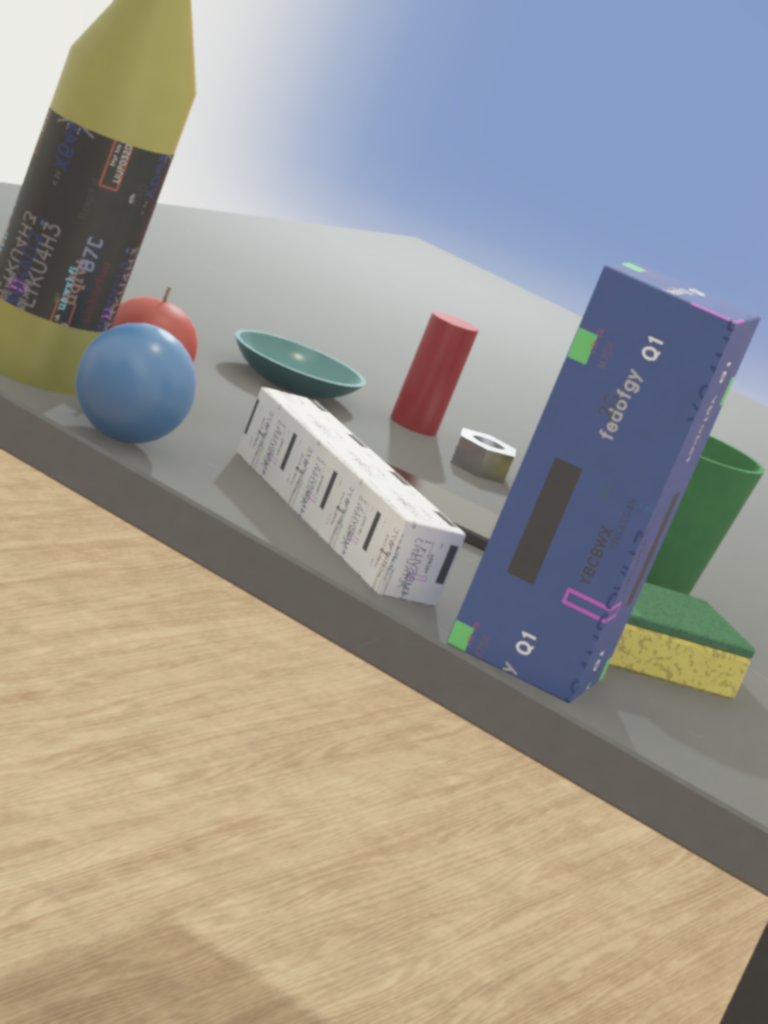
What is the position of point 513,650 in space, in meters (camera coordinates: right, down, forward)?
(0.065, 0.069, 1.158)

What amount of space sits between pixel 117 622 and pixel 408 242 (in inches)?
62.49

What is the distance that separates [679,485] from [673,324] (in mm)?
93

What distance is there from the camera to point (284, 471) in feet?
4.304

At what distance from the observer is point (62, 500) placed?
4433 millimetres

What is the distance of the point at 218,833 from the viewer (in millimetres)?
3255

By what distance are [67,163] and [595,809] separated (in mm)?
2787

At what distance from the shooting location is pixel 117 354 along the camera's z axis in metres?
1.258

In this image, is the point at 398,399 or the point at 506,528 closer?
the point at 506,528

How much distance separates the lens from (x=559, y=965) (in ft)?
10.746

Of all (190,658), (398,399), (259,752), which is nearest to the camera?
(398,399)

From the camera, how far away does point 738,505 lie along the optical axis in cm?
137.0

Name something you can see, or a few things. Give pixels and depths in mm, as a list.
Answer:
- ball [135,383]: 1255 mm
- nut [483,456]: 1544 mm

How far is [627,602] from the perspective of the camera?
3.864ft

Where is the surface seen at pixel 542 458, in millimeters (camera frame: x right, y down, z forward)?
(78, -26, 1142)

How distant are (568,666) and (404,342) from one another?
0.795 m

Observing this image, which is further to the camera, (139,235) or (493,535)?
(139,235)

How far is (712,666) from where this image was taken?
1.259m
